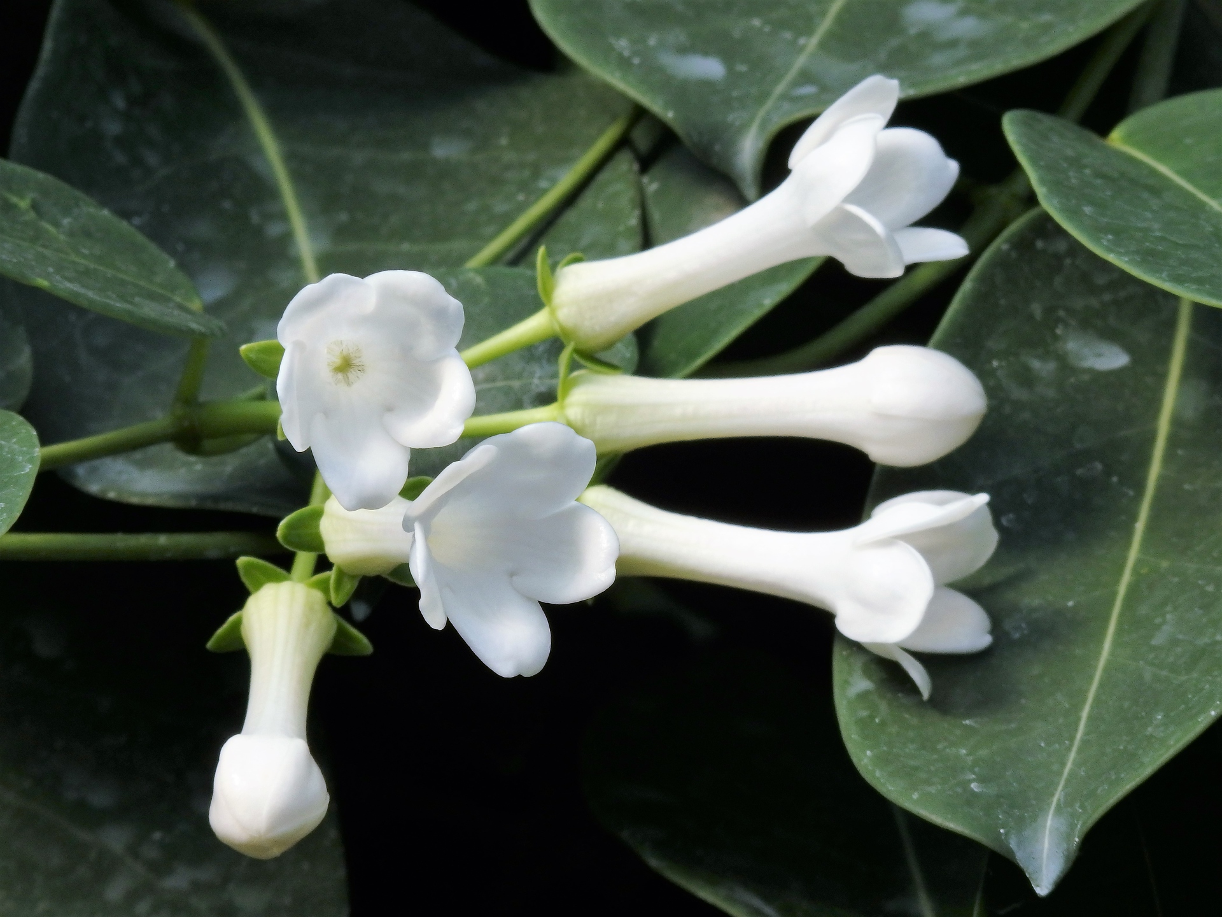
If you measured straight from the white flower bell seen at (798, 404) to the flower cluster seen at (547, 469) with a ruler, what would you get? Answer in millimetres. 32 millimeters
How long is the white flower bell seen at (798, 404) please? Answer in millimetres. 45 millimeters
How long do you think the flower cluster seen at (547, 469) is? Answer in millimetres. 83 millimeters
